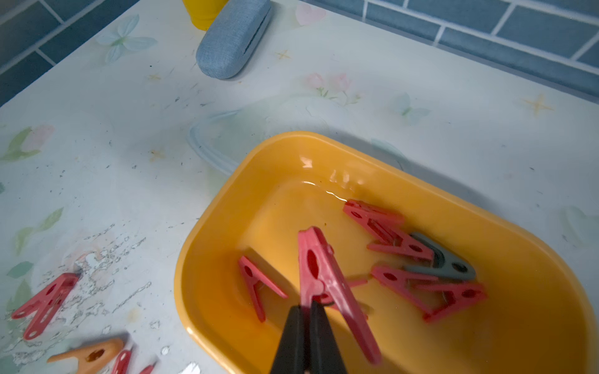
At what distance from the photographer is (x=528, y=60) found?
28.4 centimetres

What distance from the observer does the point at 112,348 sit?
0.186 metres

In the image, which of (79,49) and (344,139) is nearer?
(344,139)

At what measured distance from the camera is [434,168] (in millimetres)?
235

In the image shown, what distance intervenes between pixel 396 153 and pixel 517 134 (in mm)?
141

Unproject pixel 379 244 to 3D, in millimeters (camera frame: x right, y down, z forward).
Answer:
(75, 45, 204)

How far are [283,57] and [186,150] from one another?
19.1cm

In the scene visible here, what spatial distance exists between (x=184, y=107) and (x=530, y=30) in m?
0.460

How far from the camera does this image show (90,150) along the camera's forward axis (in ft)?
0.924

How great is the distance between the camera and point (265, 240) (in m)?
0.217

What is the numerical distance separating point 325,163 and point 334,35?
0.782 ft

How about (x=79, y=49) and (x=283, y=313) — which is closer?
(x=283, y=313)

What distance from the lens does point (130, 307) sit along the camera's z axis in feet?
0.678

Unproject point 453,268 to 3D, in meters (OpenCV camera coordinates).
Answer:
(0.135, 0.062, 0.187)

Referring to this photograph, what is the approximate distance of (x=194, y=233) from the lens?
15.6 centimetres

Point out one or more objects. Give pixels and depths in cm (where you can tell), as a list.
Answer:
- glasses case (233, 38)
- grey clothespin (450, 266): 18.5 cm
- red clothespin (324, 271): 9.3 cm
- storage box (210, 252): 17.2 cm

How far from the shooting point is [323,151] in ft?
0.625
